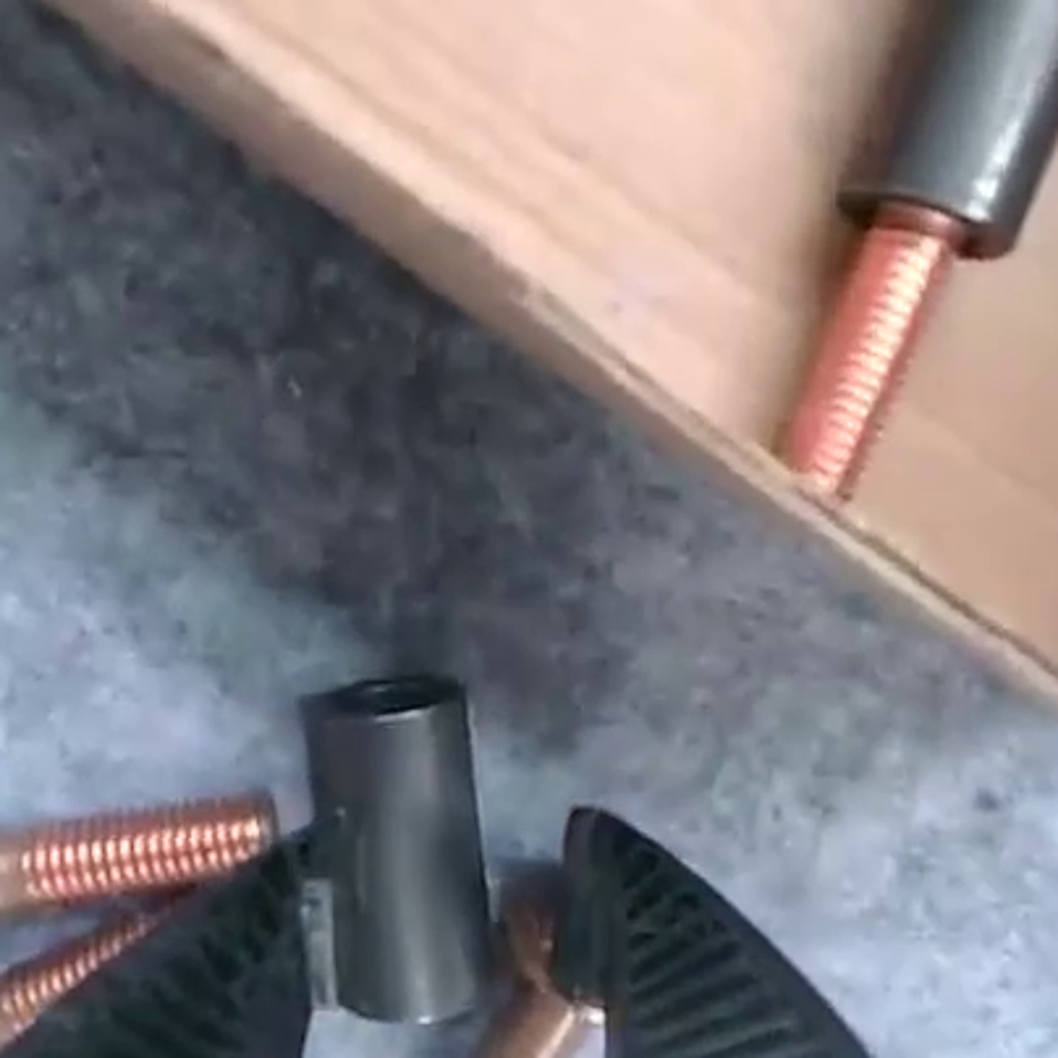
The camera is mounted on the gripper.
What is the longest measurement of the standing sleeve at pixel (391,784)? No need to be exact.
0.03 meters or so.
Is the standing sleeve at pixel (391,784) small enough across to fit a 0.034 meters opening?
yes
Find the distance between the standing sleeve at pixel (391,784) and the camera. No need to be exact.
It's roughly 0.11 meters from the lens.
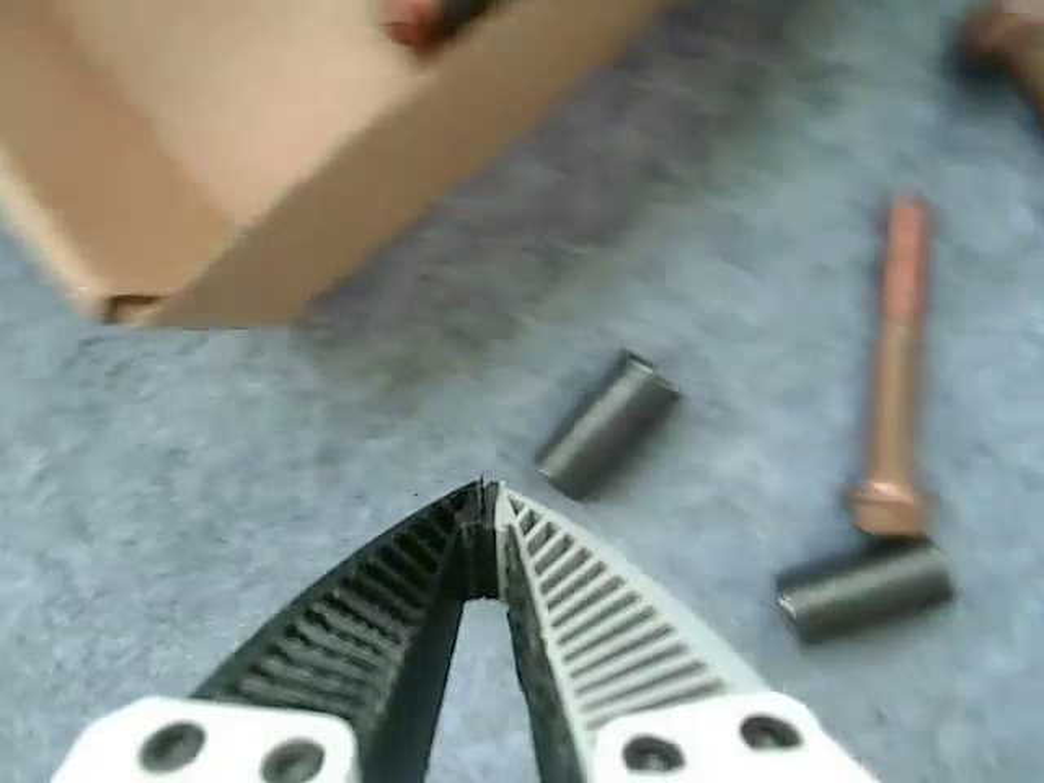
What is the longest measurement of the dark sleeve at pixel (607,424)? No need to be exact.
0.03 meters or so.
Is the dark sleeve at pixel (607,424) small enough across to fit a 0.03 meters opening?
yes
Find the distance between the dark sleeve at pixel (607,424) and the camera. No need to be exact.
It's roughly 0.16 meters from the lens.
